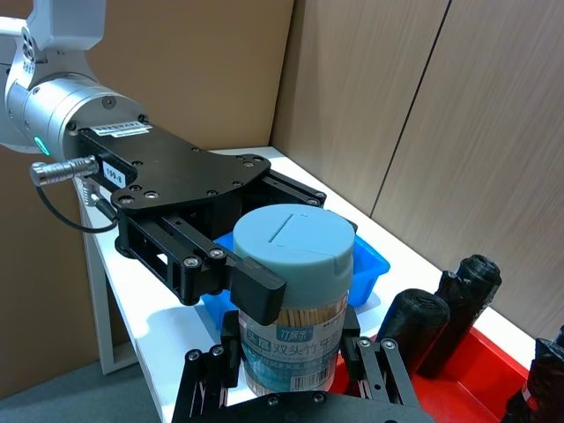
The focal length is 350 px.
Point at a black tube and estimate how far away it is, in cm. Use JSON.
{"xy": [416, 317], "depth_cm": 26.7}
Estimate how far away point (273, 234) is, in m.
0.12
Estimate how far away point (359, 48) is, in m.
0.67
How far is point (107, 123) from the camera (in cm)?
20.2
